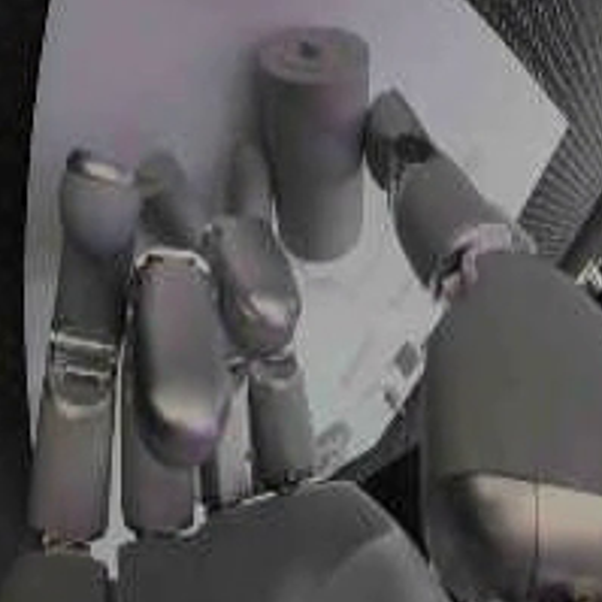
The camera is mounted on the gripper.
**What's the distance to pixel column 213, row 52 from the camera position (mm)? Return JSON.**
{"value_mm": 109}

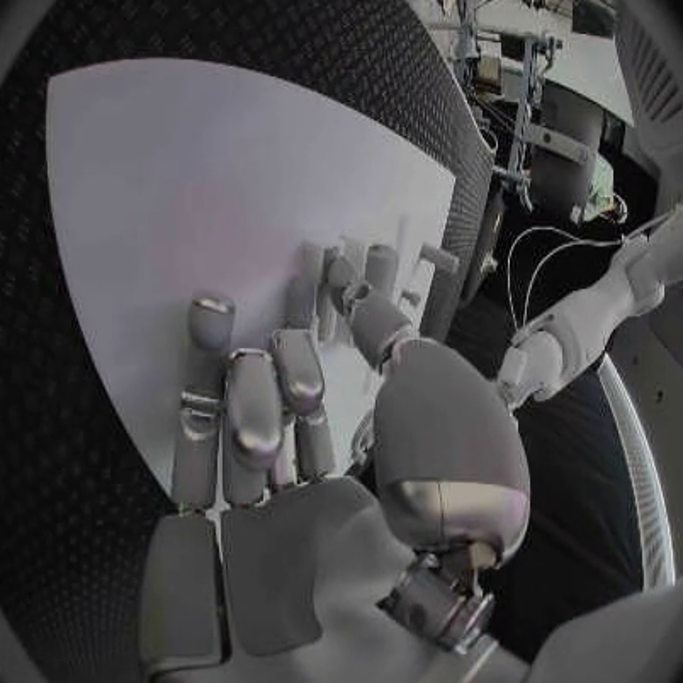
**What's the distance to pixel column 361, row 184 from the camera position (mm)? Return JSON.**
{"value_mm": 139}

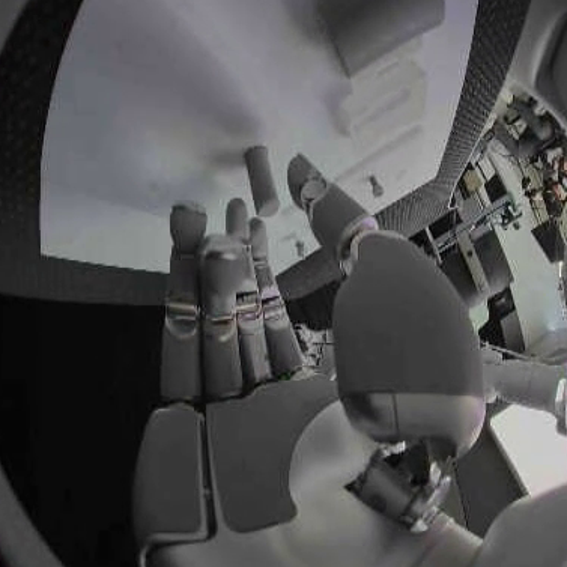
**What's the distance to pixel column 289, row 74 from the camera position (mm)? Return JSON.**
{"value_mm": 90}

